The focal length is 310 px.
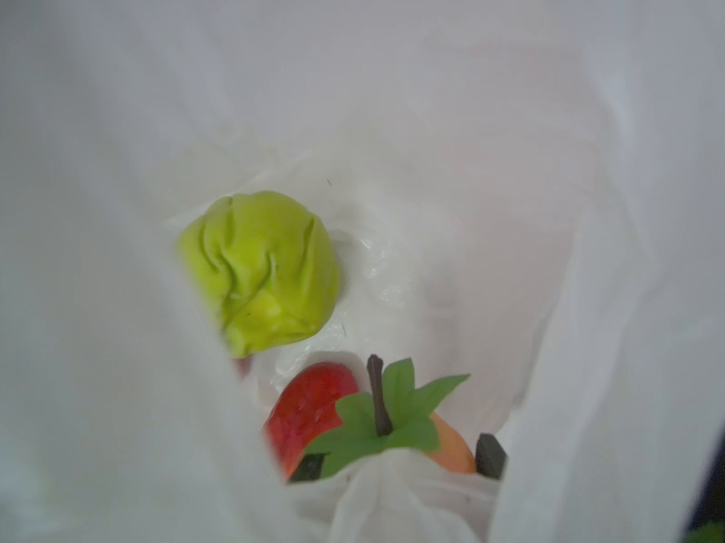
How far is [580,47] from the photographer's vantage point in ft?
0.49

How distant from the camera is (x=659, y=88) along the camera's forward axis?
138mm

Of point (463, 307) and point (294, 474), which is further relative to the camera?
point (463, 307)

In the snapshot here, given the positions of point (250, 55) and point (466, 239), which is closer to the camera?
point (466, 239)

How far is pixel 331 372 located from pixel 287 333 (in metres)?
0.03

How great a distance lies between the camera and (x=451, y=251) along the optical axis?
6.00 inches

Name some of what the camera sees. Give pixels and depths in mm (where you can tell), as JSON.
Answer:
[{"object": "orange-red fruit", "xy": [449, 451]}, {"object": "wrinkled green pear", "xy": [261, 270], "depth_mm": 132}, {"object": "strawberry", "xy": [310, 413], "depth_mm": 148}]

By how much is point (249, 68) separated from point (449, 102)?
12.7 cm

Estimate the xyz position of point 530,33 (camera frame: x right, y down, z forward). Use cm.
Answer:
(8.8, -11.6, 15.6)

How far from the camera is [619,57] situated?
144mm

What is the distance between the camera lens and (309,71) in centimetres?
18.5

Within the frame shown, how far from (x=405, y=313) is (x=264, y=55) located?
0.567ft

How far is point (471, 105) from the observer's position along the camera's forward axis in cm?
15.9

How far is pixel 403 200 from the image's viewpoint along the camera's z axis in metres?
0.16

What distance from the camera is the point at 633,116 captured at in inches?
5.48

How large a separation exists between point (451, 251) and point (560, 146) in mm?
71

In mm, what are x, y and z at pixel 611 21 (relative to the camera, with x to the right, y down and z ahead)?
(124, -117, 147)

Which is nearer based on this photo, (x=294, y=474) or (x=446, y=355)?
(x=294, y=474)
